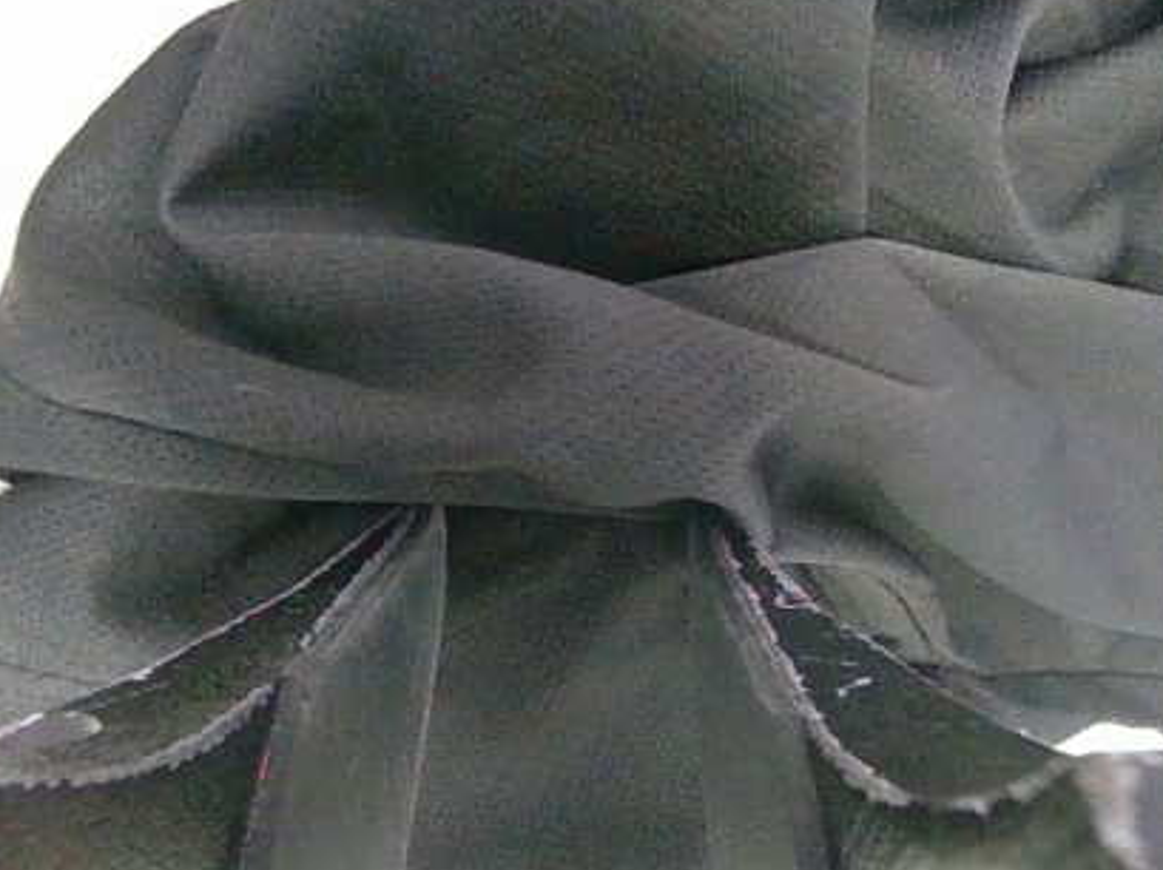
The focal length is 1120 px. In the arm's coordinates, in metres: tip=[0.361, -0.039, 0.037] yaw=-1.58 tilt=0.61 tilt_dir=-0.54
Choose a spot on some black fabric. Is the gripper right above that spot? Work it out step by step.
Black fabric: at (936, 143)
Spot straight below the gripper: (533, 486)
Gap right in the picture: about 0.055 m
Gap up in the picture: about 0.049 m
Picture right, in the arm's axes = (cos(yaw), sin(yaw)) = (cos(-1.58), sin(-1.58)) = (-0.009, -1.000)
Picture up, in the arm's axes = (-sin(yaw), cos(yaw)) = (1.000, -0.009)
Move = gap right * picture right + gap up * picture up = 0.055 * (-0.009, -1.000) + 0.049 * (1.000, -0.009) = (0.049, -0.055) m
New position = tip + move = (0.361, -0.039) + (0.049, -0.055) = (0.410, -0.094) m
Length of the move = sqrt(0.049^2 + (-0.055)^2) = 0.074 m
Lined up (within 0.02 m)? 0.074 >= 0.02, so no
